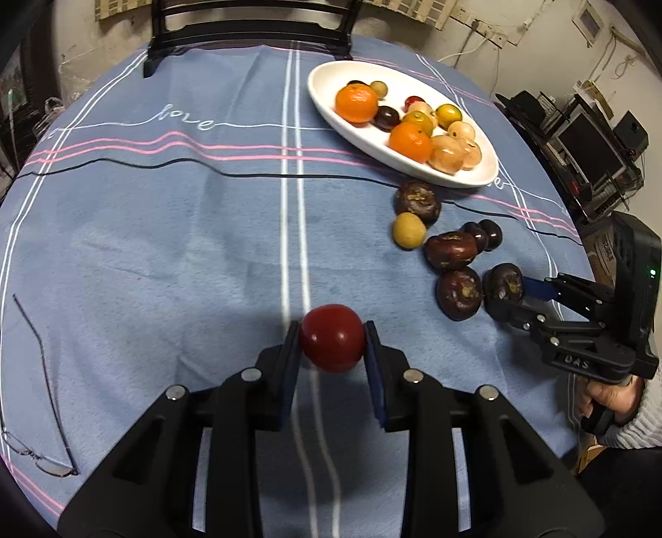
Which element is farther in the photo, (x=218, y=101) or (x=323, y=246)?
(x=218, y=101)

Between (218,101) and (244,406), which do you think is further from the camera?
(218,101)

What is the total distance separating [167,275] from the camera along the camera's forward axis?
5.42 inches

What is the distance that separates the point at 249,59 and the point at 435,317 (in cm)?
42.6

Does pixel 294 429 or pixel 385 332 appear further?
pixel 385 332

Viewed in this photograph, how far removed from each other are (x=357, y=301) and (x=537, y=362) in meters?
0.204

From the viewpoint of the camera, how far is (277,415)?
0.065 m

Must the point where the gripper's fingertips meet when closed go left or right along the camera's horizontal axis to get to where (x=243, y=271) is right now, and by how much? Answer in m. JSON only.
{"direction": "left", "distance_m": 0.055}

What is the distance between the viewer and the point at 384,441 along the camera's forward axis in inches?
4.97

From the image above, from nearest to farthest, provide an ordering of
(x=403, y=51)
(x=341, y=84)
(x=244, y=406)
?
(x=244, y=406) < (x=341, y=84) < (x=403, y=51)

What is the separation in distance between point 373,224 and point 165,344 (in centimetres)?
17.3

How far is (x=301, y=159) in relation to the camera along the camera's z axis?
210 mm

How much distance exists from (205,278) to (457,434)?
207 mm

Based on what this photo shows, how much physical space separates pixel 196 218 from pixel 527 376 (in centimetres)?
31.1

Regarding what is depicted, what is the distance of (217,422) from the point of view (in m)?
0.055

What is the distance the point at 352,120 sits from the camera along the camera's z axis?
9.20 inches

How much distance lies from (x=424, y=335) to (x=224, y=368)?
13.3 cm

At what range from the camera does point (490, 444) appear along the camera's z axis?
4.2 cm

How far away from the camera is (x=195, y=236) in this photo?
6.03 inches

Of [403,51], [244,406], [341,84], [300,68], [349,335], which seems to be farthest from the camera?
[403,51]

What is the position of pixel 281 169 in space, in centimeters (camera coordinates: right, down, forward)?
(-4.1, -7.8, 20.1)

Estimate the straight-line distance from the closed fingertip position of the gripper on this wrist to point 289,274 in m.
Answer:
0.051

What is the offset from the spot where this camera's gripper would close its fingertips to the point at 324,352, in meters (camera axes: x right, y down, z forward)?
(-0.003, 0.004, -0.026)

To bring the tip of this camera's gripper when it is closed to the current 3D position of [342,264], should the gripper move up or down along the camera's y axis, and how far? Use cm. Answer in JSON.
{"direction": "up", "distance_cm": 3.4}

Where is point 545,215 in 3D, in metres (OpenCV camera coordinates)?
(0.333, -0.073, 0.283)

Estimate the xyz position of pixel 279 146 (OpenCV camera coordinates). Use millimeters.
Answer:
(-47, -106, 212)

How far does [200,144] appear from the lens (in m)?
0.192
